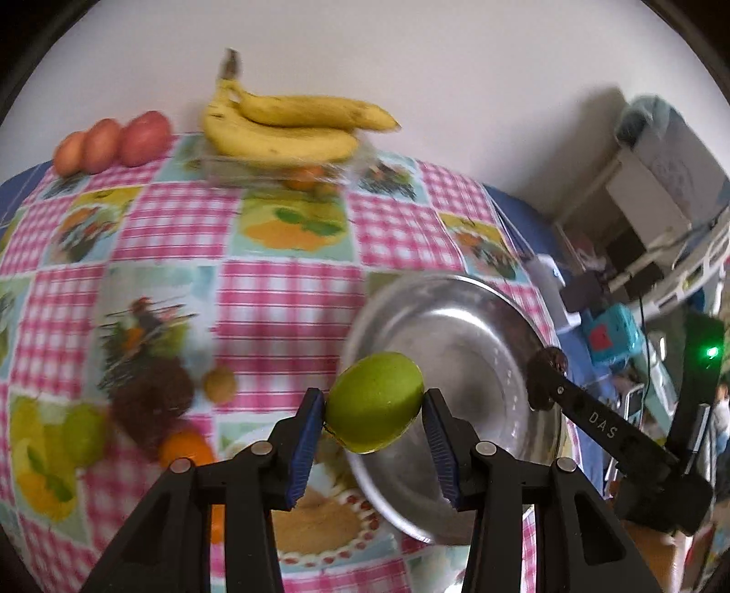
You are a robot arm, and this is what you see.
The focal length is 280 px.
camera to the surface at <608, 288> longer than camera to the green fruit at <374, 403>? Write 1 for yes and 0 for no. 1
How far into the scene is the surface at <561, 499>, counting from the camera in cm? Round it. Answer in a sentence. From where the picture was taken, the surface at <561, 499> is about 5 cm away.
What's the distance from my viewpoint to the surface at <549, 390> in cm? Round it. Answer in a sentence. The distance from the camera to the surface at <549, 390> is 17 cm.
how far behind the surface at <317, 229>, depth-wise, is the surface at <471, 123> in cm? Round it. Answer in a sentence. Depth-wise, the surface at <471, 123> exceeds the surface at <317, 229> by 9 cm.
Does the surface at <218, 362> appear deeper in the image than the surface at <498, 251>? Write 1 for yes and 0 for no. 0
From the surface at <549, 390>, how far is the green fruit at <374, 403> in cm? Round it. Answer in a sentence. distance from the surface at <549, 390> to the green fruit at <374, 403> is roughly 15 cm
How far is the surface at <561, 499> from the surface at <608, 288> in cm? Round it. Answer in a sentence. The surface at <608, 288> lies at a distance from the surface at <561, 499> of about 37 cm.
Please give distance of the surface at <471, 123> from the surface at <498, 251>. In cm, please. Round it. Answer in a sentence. The distance of the surface at <471, 123> from the surface at <498, 251> is about 22 cm.
